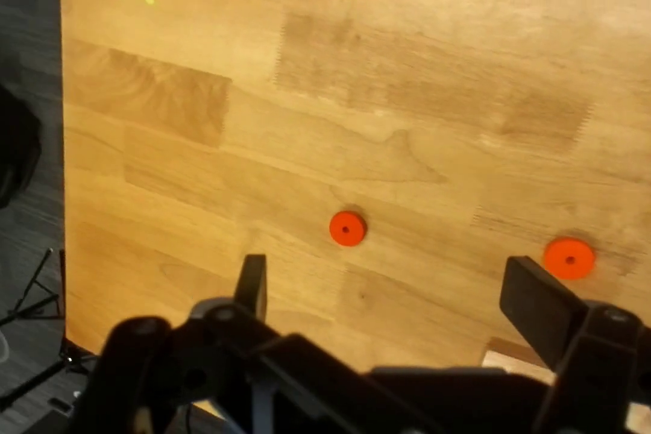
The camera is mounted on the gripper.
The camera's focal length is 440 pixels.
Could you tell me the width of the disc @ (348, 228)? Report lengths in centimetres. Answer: Approximately 4 cm.
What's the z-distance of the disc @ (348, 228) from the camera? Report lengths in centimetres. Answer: It's roughly 44 cm from the lens.
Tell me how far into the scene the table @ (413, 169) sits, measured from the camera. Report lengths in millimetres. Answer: Estimated at 411 mm.
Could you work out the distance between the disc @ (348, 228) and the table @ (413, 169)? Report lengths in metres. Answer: roughly 0.09 m
